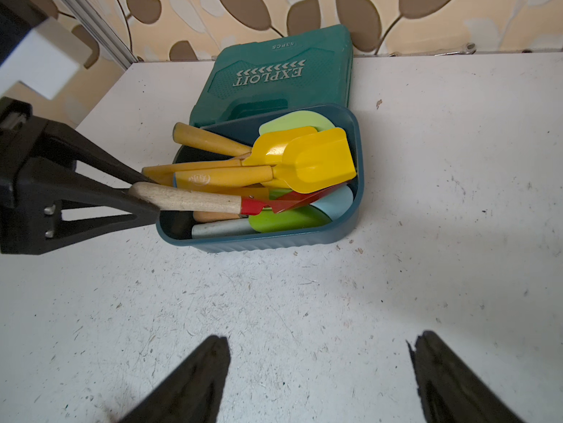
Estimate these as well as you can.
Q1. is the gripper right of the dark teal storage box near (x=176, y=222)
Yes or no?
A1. yes

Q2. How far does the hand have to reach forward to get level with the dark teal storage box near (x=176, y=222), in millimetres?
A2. roughly 198 mm

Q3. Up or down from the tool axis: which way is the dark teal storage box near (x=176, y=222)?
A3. down

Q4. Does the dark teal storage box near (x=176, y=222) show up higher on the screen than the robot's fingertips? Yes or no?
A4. yes

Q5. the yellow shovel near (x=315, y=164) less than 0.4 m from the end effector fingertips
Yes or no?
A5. yes

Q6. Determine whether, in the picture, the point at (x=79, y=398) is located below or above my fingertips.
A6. below

